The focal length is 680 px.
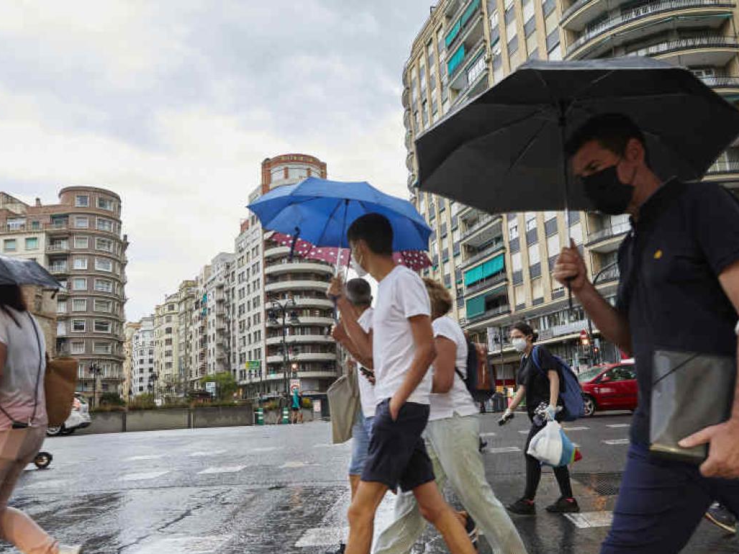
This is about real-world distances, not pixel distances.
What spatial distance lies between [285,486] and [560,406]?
3.64 m

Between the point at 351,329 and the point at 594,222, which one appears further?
the point at 594,222

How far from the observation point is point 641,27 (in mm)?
35689

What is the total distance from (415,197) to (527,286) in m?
22.1

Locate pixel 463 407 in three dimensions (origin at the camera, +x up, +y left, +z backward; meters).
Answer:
(-0.71, -0.52, -3.75)

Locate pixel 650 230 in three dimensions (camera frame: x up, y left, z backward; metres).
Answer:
(0.14, -0.85, -2.07)

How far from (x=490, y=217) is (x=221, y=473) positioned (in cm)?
4010

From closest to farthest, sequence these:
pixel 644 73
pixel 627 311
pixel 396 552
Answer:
pixel 627 311, pixel 644 73, pixel 396 552

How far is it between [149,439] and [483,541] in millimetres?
17918

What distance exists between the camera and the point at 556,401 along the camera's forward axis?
19.5 feet

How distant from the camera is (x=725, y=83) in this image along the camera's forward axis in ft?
117

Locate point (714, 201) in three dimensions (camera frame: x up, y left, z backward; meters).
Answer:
(0.21, -0.96, -1.91)

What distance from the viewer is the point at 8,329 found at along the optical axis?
3.29 meters

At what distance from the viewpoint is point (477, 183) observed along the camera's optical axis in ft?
11.9

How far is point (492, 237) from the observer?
5134 centimetres

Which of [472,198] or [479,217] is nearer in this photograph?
[472,198]

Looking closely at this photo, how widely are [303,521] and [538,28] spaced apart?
43.0m

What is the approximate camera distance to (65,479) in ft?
32.1

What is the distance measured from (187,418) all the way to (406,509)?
104 ft

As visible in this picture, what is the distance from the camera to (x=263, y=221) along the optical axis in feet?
18.8

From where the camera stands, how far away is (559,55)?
40.9 meters

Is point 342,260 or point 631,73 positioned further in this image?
point 342,260

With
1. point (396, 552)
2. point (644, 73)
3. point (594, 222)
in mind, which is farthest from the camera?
point (594, 222)
